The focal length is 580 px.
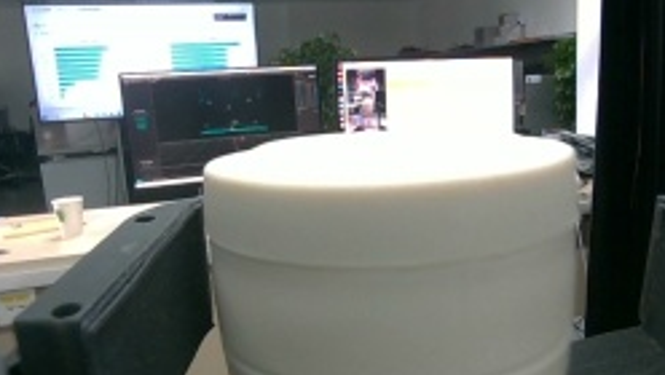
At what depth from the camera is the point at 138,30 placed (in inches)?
142.89

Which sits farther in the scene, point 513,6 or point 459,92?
point 513,6

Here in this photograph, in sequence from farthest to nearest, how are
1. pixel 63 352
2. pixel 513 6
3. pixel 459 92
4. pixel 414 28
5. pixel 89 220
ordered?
1. pixel 414 28
2. pixel 513 6
3. pixel 459 92
4. pixel 89 220
5. pixel 63 352

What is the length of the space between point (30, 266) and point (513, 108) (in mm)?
1753

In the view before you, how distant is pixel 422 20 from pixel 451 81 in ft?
12.576

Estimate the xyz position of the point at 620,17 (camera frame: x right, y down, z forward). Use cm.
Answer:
(56.6, -33.5, 109.7)

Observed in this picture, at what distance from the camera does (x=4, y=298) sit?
120.3 centimetres

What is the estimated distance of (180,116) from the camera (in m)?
1.584

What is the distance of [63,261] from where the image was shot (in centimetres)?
124.3

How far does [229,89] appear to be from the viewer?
1.597 metres

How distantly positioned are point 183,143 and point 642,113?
44.11 inches

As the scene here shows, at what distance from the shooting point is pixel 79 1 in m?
3.616

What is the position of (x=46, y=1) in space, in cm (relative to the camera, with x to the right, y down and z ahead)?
(-169.9, -111.7, 362.4)

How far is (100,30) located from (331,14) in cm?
241.1

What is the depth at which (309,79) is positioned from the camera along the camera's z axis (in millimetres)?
1636

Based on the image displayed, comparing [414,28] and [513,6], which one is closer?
[513,6]

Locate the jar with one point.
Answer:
(390,269)

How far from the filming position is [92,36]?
143.45 inches
